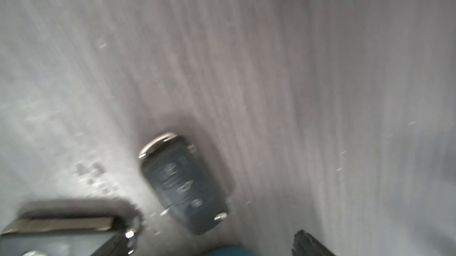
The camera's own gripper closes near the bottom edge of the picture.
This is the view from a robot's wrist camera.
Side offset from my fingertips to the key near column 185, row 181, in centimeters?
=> left 1.3 centimeters
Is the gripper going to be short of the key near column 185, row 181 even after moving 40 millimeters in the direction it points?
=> no
